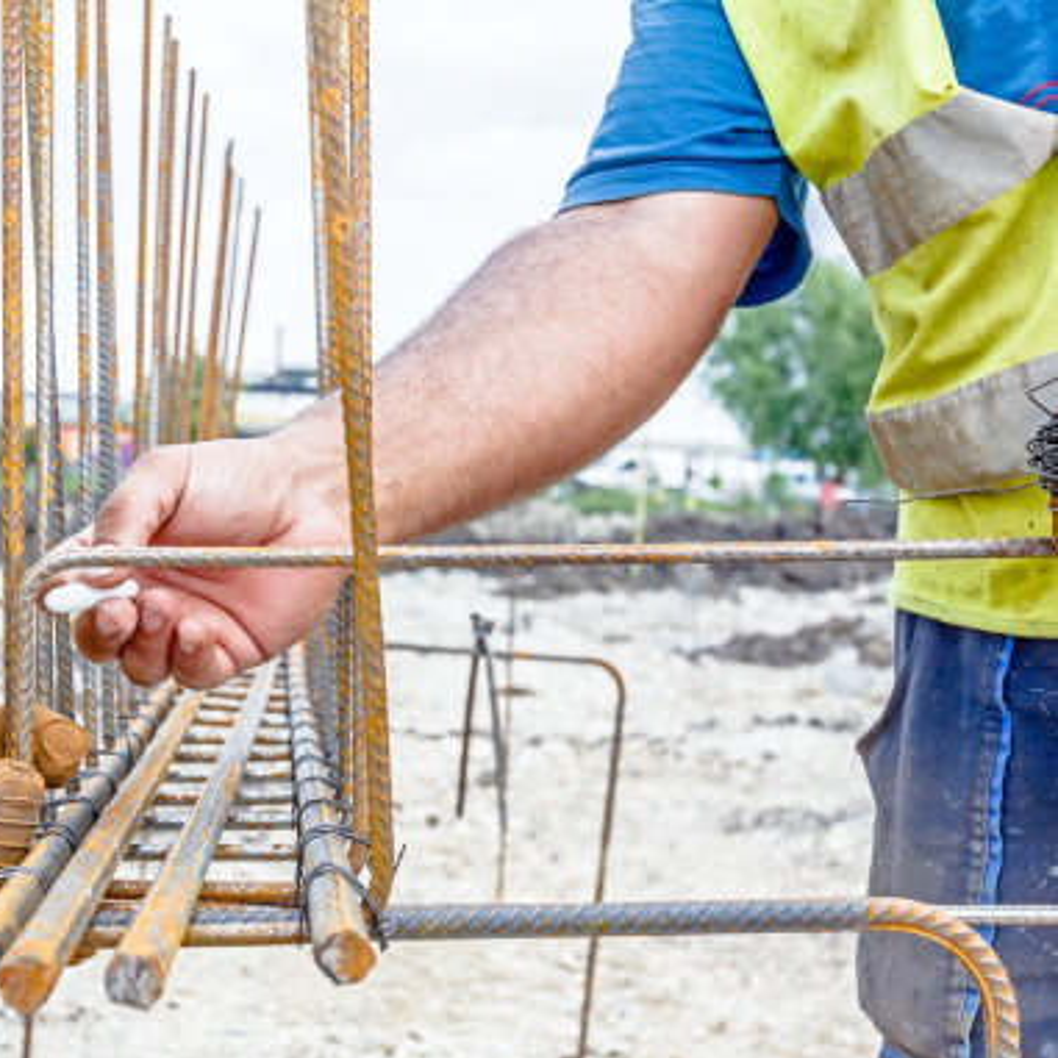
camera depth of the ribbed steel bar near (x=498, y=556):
94.1 centimetres
